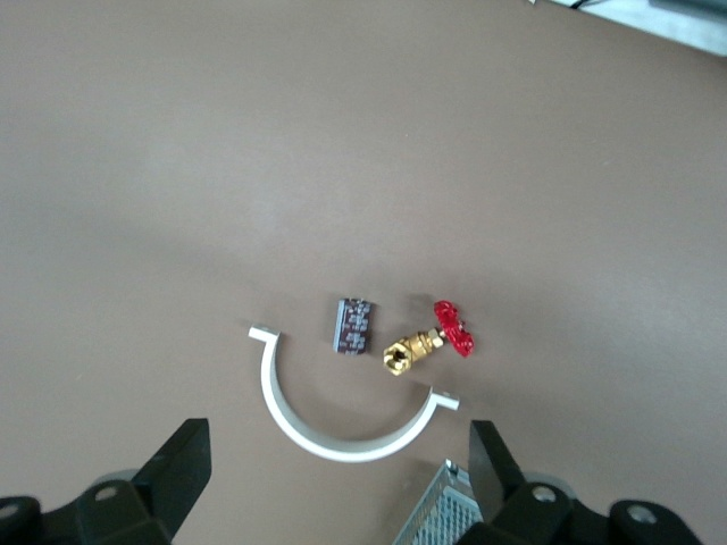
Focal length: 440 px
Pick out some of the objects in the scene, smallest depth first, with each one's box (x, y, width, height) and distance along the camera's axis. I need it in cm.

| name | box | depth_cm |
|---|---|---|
| grey perforated metal box | [393, 460, 90, 85] | 37.6 |
| brass valve | [384, 301, 90, 75] | 39.1 |
| white curved plastic handle | [249, 325, 210, 138] | 40.6 |

